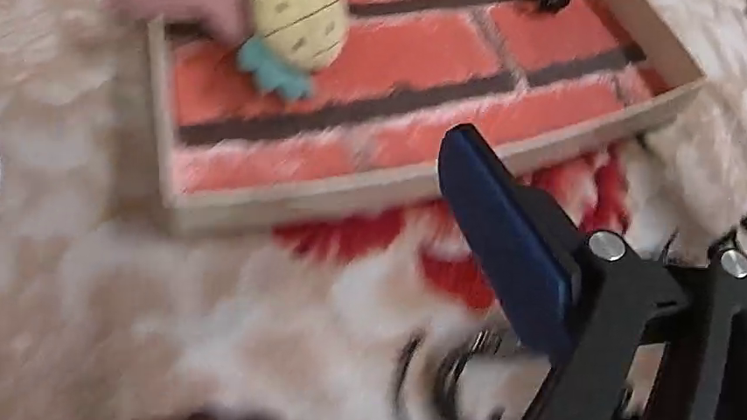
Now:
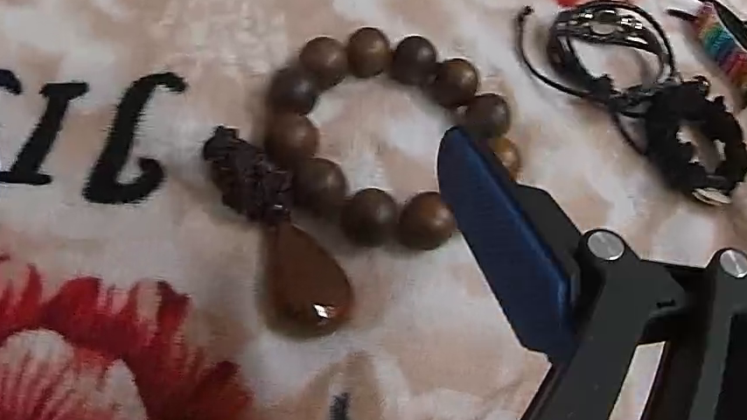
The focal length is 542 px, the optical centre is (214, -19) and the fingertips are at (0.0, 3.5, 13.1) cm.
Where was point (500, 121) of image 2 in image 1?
out of view
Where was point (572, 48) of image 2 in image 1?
[460, 384]
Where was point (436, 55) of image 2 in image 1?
out of view
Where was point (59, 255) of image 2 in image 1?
out of view
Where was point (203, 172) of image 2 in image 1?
out of view
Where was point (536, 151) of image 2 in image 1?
out of view
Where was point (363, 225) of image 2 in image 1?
out of view
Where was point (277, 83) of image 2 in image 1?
out of view
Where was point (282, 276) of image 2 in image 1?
out of view
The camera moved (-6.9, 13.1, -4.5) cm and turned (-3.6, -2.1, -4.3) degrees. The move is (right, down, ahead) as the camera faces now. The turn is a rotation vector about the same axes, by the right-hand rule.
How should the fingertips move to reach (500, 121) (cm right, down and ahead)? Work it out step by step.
Same point in image 1: out of view, so can't triangulate
Depth ≈ 17.6 cm
Right of the camera ≈ 10.6 cm
Down from the camera ≈ 5.2 cm
From the fingertips = (right, down, depth) - fingertips = (10.6, 5.2, 17.6) - (0.0, 3.5, 13.1) = (10.6, 1.7, 4.5) cm
Is that point where the fingertips would close? no
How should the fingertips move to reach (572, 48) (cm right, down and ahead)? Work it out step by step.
Same point in image 1: (460, 384)
Lens distortion: too large to triangulate
Depth ≈ 19.9 cm
Right of the camera ≈ 15.7 cm
Down from the camera ≈ 3.0 cm
From the fingertips = (right, down, depth) - fingertips = (15.7, 3.0, 19.9) - (0.0, 3.5, 13.1) = (15.7, -0.5, 6.8) cm
Is that point where the fingertips would close? no
